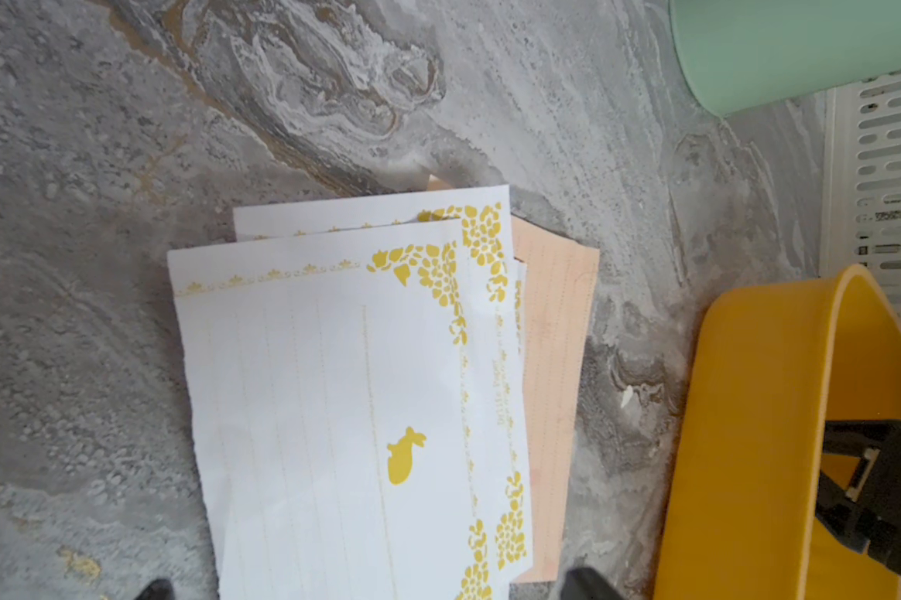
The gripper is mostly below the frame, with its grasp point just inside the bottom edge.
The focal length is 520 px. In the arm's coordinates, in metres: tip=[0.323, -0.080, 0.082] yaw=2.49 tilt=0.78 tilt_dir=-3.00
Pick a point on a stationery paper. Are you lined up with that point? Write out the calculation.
Stationery paper: pixel (327, 337)
Going straight down, the gripper lands at: (252, 503)
Offset right in the image ≈ 0.023 m
Offset up in the image ≈ 0.043 m
Image right, in the arm's axes = (cos(yaw), sin(yaw)) = (cos(2.49), sin(2.49)) = (-0.795, 0.606)
Image up, in the arm's axes = (-sin(yaw), cos(yaw)) = (-0.606, -0.795)
Move = offset right × image right + offset up × image up = 0.023 × (-0.795, 0.606) + 0.043 × (-0.606, -0.795) = (-0.044, -0.020) m
Goal = tip + move = (0.323, -0.080) + (-0.044, -0.020) = (0.279, -0.100) m
Distance to move = √((-0.044)² + (-0.020)²) = 0.048 m
Lined up (within 0.02 m)? 0.048 ≥ 0.02, so no
